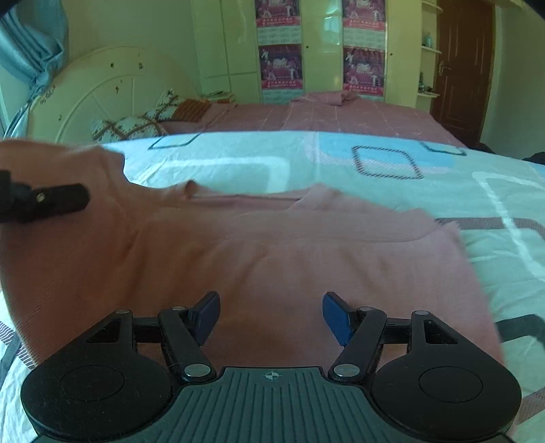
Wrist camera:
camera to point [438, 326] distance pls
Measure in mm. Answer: 70 millimeters
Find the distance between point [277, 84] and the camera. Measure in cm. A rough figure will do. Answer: 207 centimeters
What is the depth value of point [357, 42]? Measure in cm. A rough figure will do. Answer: 166 centimeters
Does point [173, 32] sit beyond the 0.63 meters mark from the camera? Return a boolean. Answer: true
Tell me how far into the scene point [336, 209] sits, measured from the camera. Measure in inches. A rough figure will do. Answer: 11 inches
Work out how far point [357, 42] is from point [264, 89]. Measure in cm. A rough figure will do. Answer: 99 centimeters
